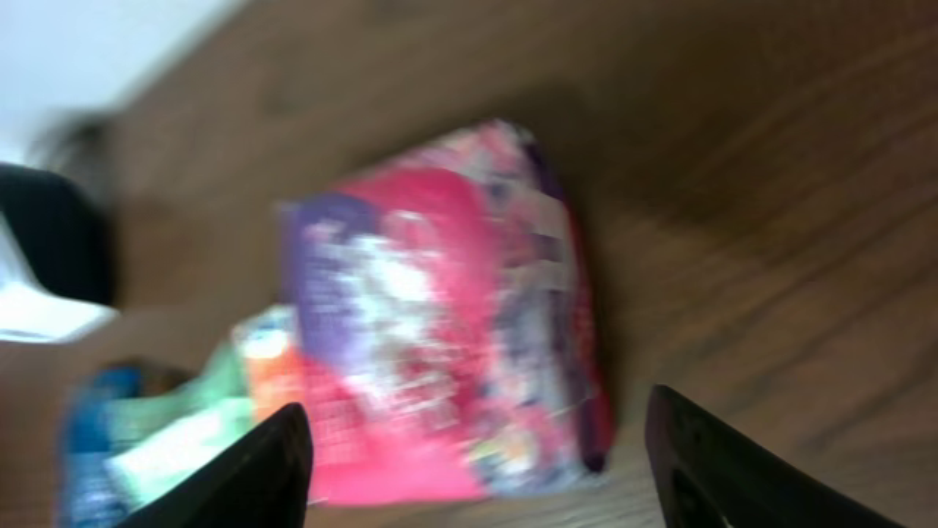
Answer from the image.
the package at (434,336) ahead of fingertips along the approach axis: 2.7 inches.
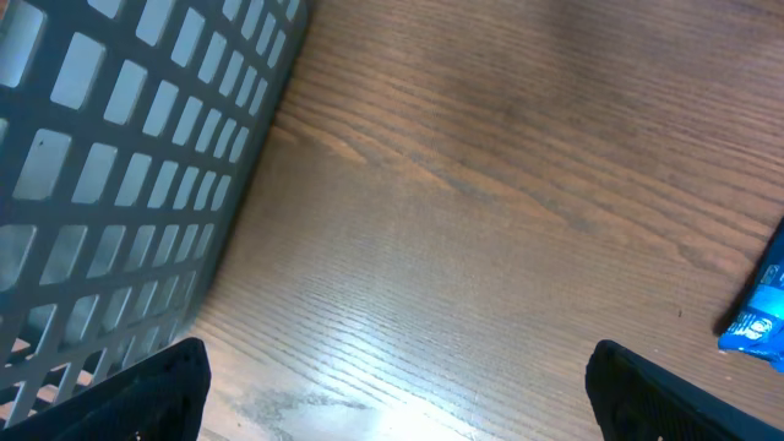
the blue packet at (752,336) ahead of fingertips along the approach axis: 5.3 inches.
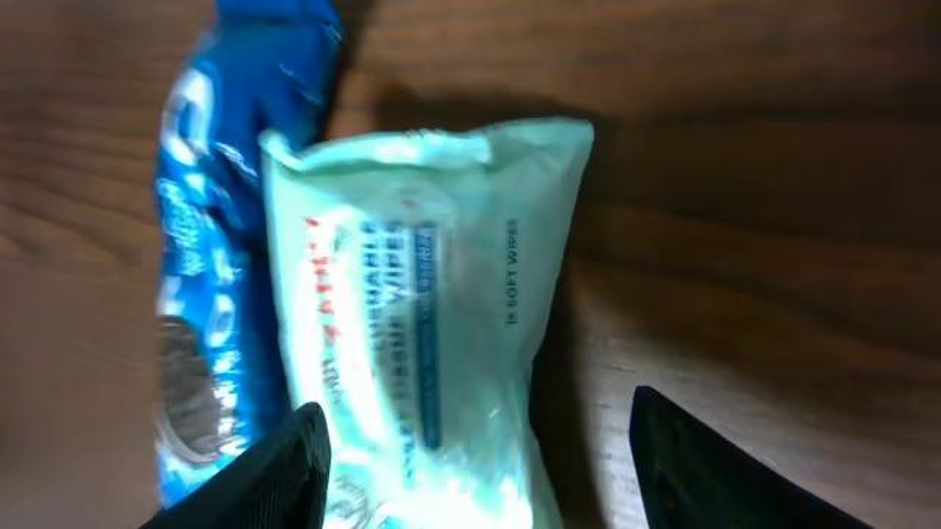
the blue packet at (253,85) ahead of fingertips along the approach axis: 2.8 inches.
